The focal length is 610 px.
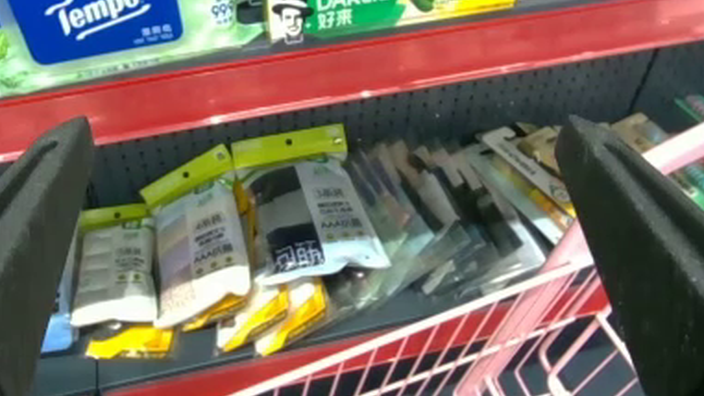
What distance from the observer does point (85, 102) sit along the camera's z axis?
0.383m

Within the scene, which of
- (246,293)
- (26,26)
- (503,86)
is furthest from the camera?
(503,86)

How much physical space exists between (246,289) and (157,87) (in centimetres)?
35.0

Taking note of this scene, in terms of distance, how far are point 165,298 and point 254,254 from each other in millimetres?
120

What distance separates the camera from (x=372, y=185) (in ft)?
2.725

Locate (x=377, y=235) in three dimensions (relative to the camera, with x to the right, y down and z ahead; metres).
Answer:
(0.030, 0.047, 0.787)

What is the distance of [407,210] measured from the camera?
82.1cm

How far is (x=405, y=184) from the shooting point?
85.9cm

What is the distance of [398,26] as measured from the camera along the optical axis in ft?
1.498

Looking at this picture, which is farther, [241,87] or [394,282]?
[394,282]

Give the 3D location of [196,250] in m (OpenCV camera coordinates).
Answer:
(-0.191, 0.064, 0.731)

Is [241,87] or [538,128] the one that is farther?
[538,128]

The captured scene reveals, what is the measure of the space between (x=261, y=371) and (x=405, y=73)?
449 millimetres

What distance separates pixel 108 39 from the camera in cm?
37.0

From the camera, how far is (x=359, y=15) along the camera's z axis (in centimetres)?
43.9

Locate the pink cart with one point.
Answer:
[425, 382]

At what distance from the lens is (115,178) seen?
0.804m

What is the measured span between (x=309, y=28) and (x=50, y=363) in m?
0.529
